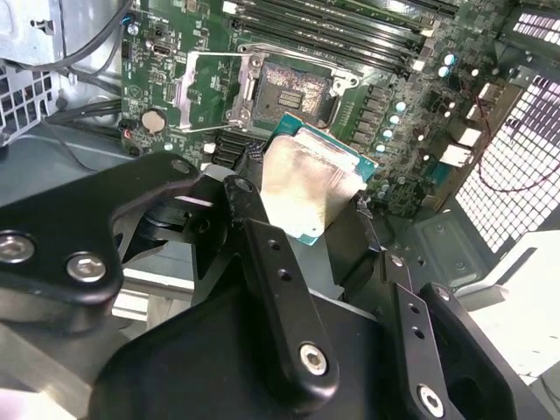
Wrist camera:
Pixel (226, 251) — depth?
~0.095 metres
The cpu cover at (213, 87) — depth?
~0.296 metres
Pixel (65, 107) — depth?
~0.325 metres
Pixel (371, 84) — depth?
~0.290 metres
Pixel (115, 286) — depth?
~0.061 metres
